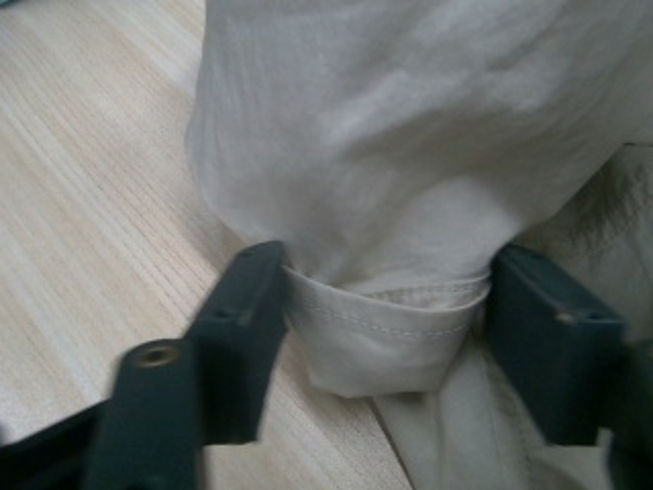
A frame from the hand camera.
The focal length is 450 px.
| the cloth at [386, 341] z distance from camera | 80 millimeters |
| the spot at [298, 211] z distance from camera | 82 millimeters |
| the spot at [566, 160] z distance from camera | 77 millimeters |
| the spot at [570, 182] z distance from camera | 82 millimeters |
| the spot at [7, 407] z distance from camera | 115 millimeters |
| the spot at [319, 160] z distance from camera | 73 millimeters |
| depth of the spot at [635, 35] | 65 millimeters |
